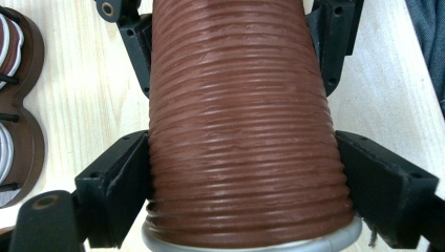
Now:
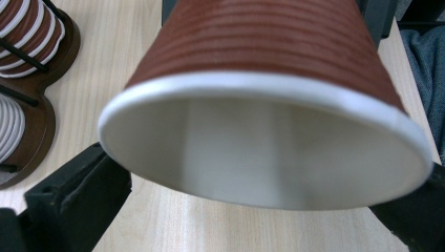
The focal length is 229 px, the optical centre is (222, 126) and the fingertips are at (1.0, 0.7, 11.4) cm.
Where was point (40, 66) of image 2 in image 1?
[9, 79]
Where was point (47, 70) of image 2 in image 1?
[18, 81]
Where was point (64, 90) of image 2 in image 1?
[42, 98]
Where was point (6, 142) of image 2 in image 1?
[0, 163]
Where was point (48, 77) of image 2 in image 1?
[21, 88]
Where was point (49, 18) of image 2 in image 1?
[1, 24]
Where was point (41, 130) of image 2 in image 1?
[30, 145]
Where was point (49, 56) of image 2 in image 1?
[15, 65]
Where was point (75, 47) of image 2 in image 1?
[39, 50]
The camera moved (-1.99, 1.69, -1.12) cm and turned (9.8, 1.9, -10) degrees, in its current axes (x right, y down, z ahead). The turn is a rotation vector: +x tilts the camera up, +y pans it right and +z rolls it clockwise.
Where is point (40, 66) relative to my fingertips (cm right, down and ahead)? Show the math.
Match in image 1: (9, 79)
Lens distortion: small
Corrected for the turn = (9, 79) rotated by (-9.8, -1.9, 10) degrees = (10, 81)
Shift in x = 10 - 40 = -30 px
Pixels from centre = 10 - 222 = -212 px
Depth = (focal length × move right - pixels from centre × move ahead) / shift = (229 × (-1.99) - (-212) × (-1.12)) / (-30) = (-455.71 - 237.44) / (-30) = -693.15 / (-30) = 23.1 cm
Right of the camera ≈ -18.6 cm
Down from the camera ≈ -6.1 cm
From the fingertips = (right, down, depth) - fingertips = (-18.6, -6.1, 23.1) - (1.0, 0.7, 11.4) = (-19.6, -6.8, 11.7) cm
Would closing now pinch that exact spot? no
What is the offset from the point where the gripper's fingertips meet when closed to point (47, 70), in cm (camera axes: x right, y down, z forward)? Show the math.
Match in image 1: (18, 81)
Lens distortion: small
Corrected for the turn = (18, 81) rotated by (-9.8, -1.9, 10) degrees = (18, 85)
Shift in x = 18 - 47 = -29 px
Pixels from centre = 18 - 222 = -204 px
Depth = (focal length × move right - pixels from centre × move ahead) / shift = (229 × (-1.99) - (-204) × (-1.12)) / (-29) = (-455.71 - 228.48) / (-29) = -684.19 / (-29) = 23.6 cm
Right of the camera ≈ -18.3 cm
Down from the camera ≈ -5.8 cm
From the fingertips = (right, down, depth) - fingertips = (-18.3, -5.8, 23.6) - (1.0, 0.7, 11.4) = (-19.3, -6.5, 12.2) cm
Would closing now pinch that exact spot? no
